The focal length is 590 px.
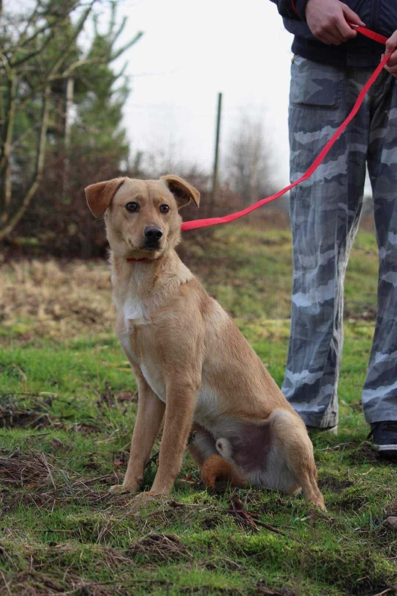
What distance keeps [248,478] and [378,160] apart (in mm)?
2138

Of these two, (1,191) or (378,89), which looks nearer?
(378,89)

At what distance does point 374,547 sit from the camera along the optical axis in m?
2.34

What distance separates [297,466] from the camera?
2941 mm

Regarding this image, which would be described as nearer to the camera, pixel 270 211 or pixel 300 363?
pixel 300 363

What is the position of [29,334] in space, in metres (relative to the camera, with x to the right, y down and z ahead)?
(-1.99, 0.43, 6.91)

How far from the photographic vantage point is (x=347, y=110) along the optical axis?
3.75 meters

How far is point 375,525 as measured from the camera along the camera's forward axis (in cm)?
252

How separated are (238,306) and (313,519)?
678 cm

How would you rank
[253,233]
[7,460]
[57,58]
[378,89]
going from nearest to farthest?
[7,460], [378,89], [57,58], [253,233]

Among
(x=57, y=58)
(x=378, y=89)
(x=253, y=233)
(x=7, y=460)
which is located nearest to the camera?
(x=7, y=460)

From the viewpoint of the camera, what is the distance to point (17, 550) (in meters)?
2.04

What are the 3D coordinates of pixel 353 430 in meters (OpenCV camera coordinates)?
(1.07, 0.92, 4.06)

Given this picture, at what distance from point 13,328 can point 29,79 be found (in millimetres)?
8116

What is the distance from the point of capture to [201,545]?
2.18 meters

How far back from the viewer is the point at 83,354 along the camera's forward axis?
19.4 feet

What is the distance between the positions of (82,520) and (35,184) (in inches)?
430

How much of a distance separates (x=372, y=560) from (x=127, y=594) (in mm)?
915

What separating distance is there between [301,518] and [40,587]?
47.5 inches

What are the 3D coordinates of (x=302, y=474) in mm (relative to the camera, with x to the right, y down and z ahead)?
(517, 877, 2928)

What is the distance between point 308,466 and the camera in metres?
2.95

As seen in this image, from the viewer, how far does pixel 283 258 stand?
1314 cm

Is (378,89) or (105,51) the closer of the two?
(378,89)
